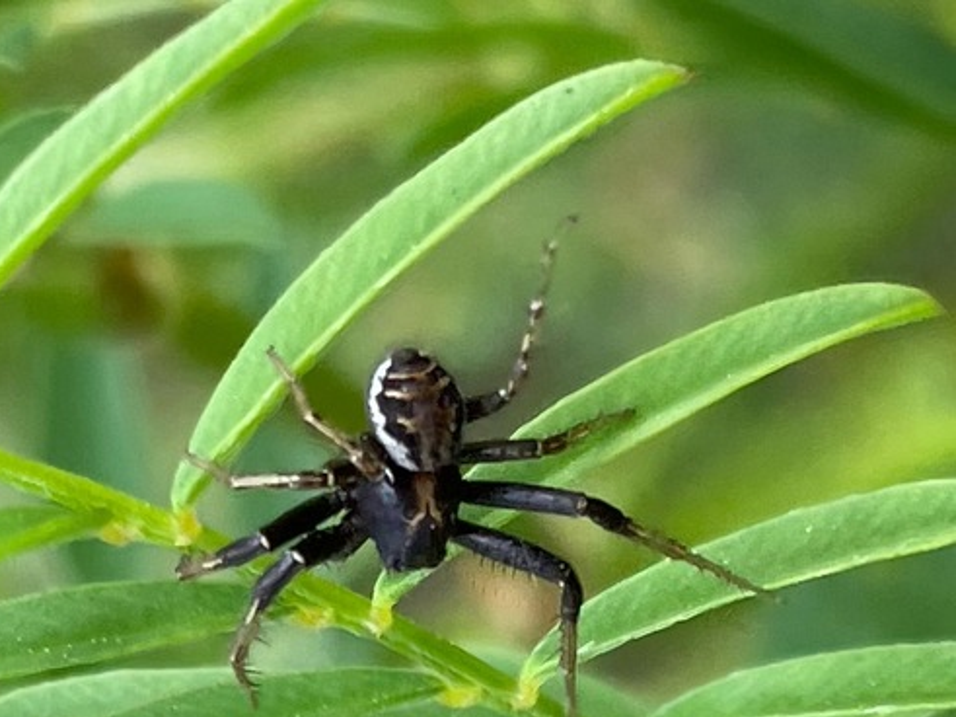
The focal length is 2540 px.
Question: What's the distance to the spider seen at <427, 497> from the camera position?
Answer: I'd say 6.1 centimetres.

